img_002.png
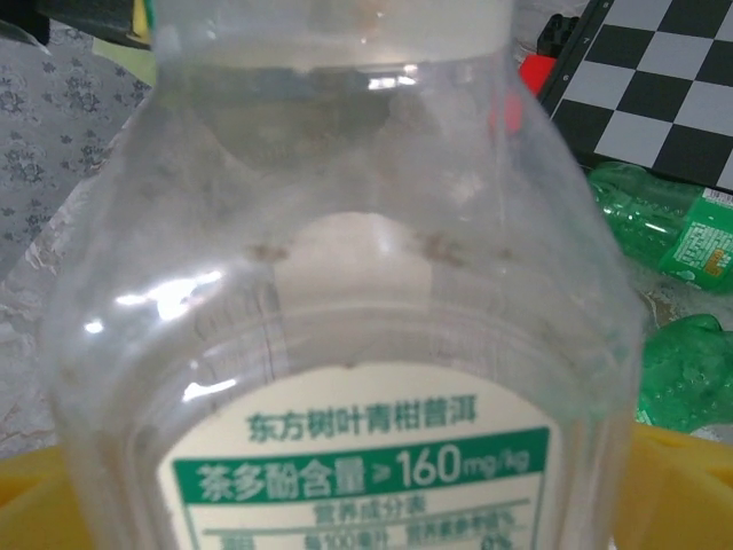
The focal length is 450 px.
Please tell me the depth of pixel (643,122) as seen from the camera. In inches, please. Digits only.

12.8

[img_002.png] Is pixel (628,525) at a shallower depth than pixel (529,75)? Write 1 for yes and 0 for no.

1

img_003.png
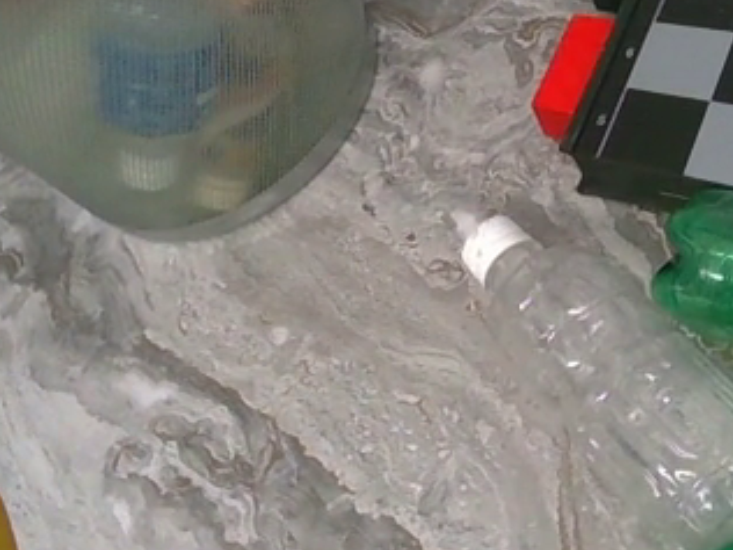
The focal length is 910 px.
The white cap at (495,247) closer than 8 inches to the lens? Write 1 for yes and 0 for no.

0

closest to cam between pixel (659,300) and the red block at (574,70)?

pixel (659,300)

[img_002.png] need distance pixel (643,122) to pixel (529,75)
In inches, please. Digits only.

4.0

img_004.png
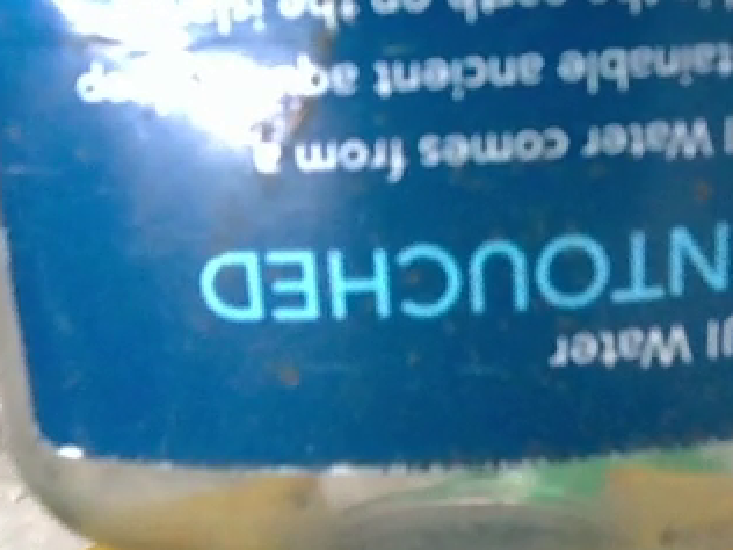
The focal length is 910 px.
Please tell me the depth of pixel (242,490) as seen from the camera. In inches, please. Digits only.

2.1

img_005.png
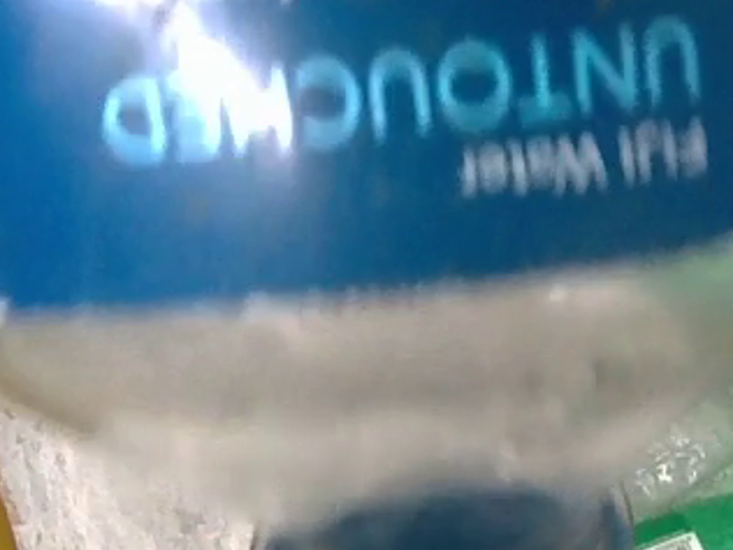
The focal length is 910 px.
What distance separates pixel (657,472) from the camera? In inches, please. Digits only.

15.0

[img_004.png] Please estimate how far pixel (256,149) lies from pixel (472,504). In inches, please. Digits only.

0.9

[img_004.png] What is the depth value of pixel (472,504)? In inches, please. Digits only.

2.1

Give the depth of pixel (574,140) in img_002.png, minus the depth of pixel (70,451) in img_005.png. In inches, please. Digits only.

-4.0

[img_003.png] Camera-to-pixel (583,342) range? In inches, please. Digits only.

13.8

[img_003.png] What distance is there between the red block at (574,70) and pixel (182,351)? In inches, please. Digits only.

10.0

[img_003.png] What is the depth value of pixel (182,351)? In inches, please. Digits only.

19.9

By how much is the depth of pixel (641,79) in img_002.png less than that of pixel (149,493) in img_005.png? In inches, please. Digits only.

3.4

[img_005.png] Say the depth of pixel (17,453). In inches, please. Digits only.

17.4

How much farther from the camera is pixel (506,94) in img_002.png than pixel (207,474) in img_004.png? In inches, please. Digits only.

13.9

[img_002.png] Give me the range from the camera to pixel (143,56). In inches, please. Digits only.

11.7

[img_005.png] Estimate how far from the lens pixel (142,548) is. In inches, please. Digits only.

16.3

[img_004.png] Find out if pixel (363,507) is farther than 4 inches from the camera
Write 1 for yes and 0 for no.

0

